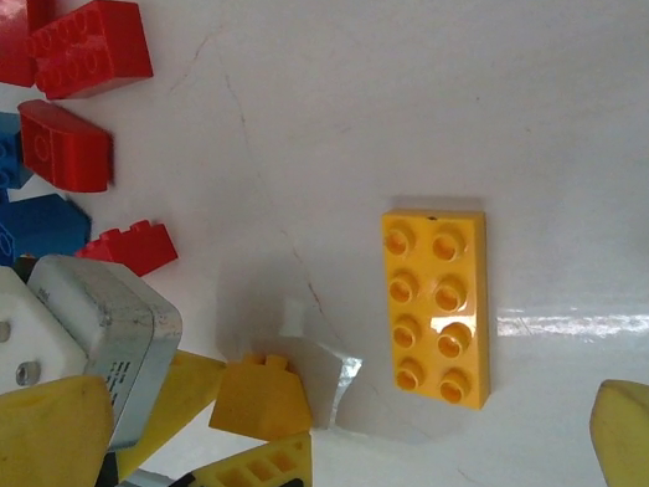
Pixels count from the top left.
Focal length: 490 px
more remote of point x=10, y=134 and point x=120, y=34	point x=10, y=134
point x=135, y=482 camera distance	36 cm
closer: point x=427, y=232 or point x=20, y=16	point x=427, y=232
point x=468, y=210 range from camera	15 cm
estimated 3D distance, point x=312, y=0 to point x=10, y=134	19 cm
